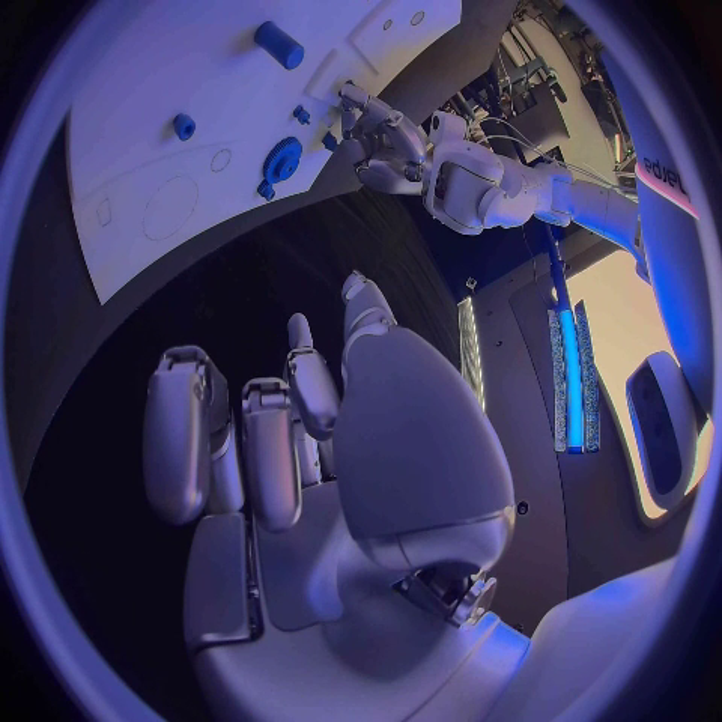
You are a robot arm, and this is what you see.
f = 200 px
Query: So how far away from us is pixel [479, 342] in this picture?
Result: 1.88 m
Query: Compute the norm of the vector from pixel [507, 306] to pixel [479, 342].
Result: 0.52 m
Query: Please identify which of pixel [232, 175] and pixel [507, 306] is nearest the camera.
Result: Pixel [232, 175]
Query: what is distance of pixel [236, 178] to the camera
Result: 0.18 m
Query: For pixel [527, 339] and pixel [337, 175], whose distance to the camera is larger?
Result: Pixel [527, 339]
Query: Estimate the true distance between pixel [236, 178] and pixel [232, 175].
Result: 0.01 m
